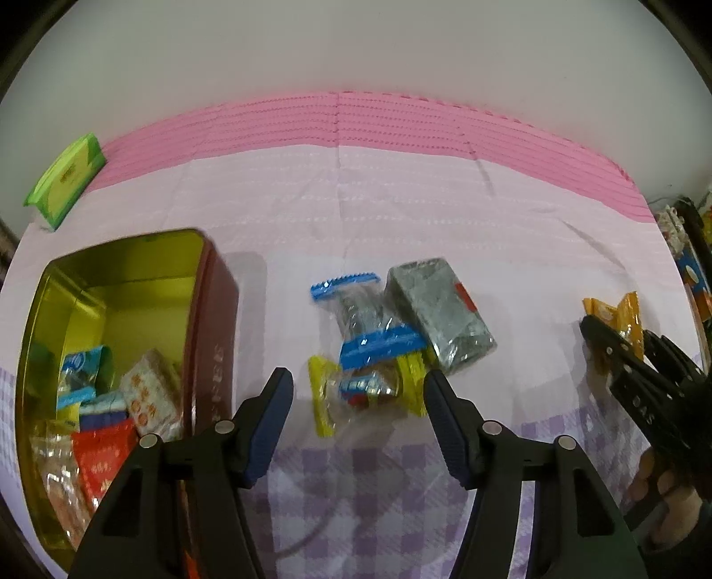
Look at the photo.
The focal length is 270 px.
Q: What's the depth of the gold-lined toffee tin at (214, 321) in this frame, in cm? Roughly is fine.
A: Its depth is about 12 centimeters.
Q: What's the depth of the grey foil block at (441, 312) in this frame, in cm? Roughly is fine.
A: Its depth is about 13 centimeters.
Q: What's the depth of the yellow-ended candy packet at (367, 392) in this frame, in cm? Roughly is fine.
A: Its depth is about 12 centimeters.
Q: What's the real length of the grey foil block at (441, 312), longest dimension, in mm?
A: My estimate is 61 millimeters.
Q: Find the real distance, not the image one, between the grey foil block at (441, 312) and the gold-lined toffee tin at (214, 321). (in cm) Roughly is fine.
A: Approximately 11 centimeters.
